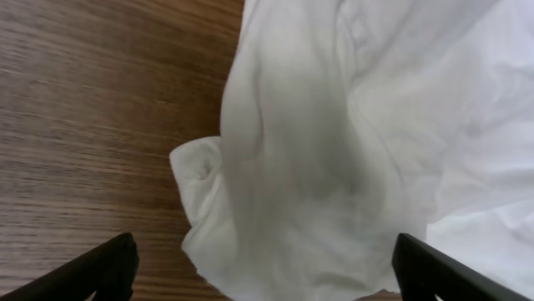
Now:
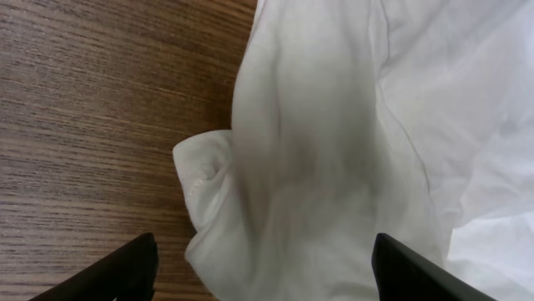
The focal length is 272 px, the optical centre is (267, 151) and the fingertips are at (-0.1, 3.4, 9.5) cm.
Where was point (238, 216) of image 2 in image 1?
[227, 212]
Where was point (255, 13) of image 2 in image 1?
[240, 35]
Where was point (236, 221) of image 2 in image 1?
[225, 216]
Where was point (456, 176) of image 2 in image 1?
[428, 174]
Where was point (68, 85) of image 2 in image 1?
[77, 100]
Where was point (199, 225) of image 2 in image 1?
[194, 220]
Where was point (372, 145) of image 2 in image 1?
[348, 149]
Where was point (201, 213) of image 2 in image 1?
[195, 210]
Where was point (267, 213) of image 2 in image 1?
[256, 211]
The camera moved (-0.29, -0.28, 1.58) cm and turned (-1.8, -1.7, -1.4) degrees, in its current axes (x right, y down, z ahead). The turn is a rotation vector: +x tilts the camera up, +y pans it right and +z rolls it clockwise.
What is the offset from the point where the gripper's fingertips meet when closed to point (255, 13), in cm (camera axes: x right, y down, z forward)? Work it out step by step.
Match in image 1: (240, 35)
Lens distortion: small
Without the rotation = (240, 35) rotated by (1.8, 1.7, 1.4) degrees = (251, 25)
Disparity in y = 25 - 13 = 12 px
Pixels from centre = 25 - 151 = -126 px
Depth = (focal length * move down - pixels from centre * move ahead) / disparity = (272 * (-0.28) - (-126) * 1.58) / 12 = (-76.16 - (-199.08)) / 12 = 122.92 / 12 = 10.2 cm
Right of the camera = (x - centre x) * depth / focal length = (255 - 267) * 10.2 / 272 = -0.4 cm
Down from the camera = (y - centre y) * depth / focal length = (13 - 151) * 10.2 / 272 = -5.2 cm
From the fingertips = (right, down, depth) - fingertips = (-0.4, -5.2, 10.2) - (-0.1, 3.4, 9.5) = (-0.3, -8.6, 0.7) cm
Between the fingers? no
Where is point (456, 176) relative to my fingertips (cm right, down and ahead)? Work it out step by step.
Match in image 1: (428, 174)
Lens distortion: small, but there's too little parallax to triangulate reliably
Estimated depth ≈ 16.8 cm
Right of the camera = (x - centre x) * depth / focal length = (456 - 267) * 16.8 / 272 = 11.7 cm
Down from the camera = (y - centre y) * depth / focal length = (176 - 151) * 16.8 / 272 = 1.5 cm
From the fingertips = (right, down, depth) - fingertips = (11.7, 1.5, 16.8) - (-0.1, 3.4, 9.5) = (11.8, -1.9, 7.3) cm
Between the fingers? no
